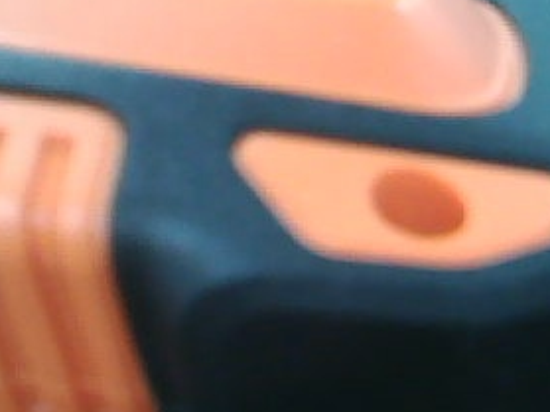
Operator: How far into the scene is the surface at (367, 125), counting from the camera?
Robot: 7.4 centimeters
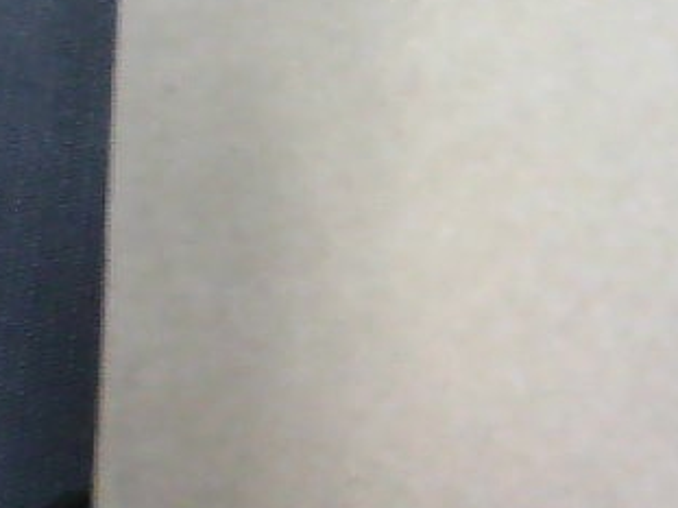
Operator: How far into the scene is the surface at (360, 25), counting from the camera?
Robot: 9.4 centimeters
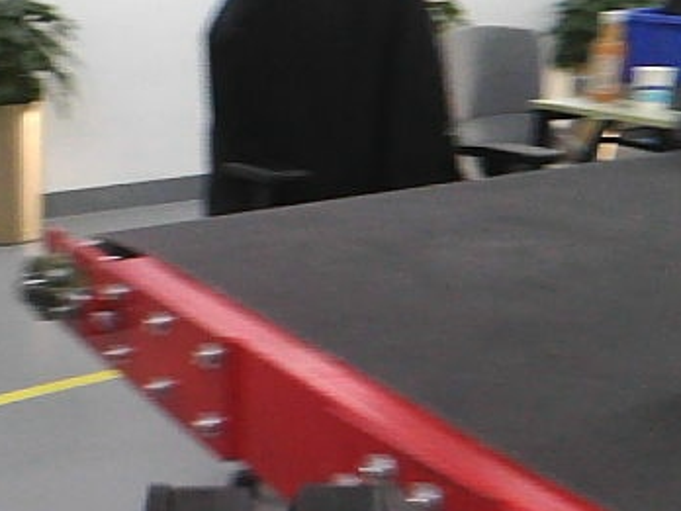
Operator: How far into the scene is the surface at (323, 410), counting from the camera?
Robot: 50.4 centimeters
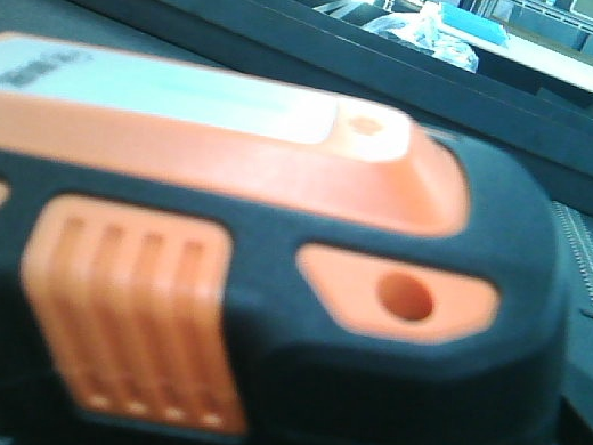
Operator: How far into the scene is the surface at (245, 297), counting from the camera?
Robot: 6.0 centimeters
